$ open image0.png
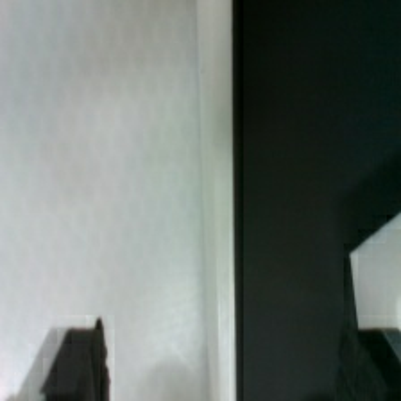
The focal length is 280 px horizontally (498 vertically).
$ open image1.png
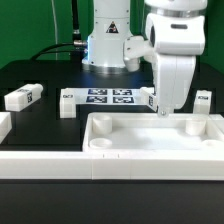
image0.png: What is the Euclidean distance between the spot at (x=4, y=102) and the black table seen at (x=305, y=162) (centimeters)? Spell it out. Twelve centimetres.
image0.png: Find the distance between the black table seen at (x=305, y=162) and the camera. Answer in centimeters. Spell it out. Thirteen centimetres.
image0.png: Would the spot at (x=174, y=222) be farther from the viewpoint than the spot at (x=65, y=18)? Yes.
